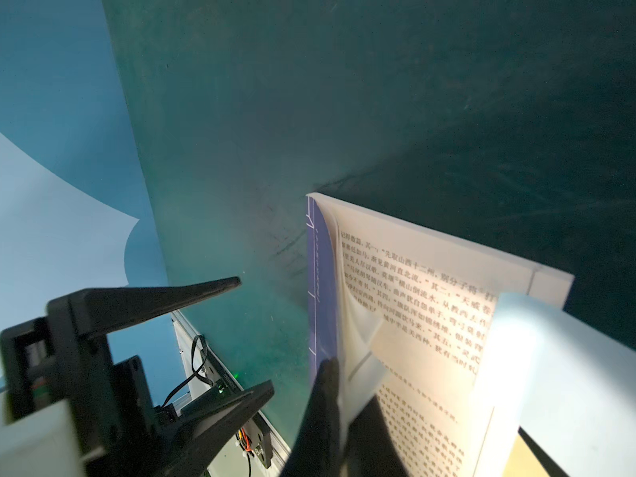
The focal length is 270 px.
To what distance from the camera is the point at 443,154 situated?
106 millimetres

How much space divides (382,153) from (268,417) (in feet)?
1.056

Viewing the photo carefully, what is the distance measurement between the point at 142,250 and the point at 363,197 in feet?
1.858

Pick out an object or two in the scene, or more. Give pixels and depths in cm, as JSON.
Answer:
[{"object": "printed page", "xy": [425, 309], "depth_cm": 14.3}]

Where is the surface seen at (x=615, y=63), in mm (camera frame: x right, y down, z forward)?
(82, -45, 68)

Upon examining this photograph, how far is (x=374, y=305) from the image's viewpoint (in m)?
0.162

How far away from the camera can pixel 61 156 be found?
1.480 feet

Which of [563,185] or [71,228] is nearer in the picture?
[563,185]

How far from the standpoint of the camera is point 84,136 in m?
0.457

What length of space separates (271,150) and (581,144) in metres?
0.163

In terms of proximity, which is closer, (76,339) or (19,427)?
(19,427)

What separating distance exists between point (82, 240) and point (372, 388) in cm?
60.5

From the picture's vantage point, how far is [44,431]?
0.078 metres

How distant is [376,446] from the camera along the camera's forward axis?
64mm

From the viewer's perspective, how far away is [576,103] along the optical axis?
0.246 ft

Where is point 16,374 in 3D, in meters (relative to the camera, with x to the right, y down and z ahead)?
(-0.122, 0.052, 0.117)

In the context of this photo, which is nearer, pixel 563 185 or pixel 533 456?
pixel 563 185

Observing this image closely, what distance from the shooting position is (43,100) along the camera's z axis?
1.377 feet
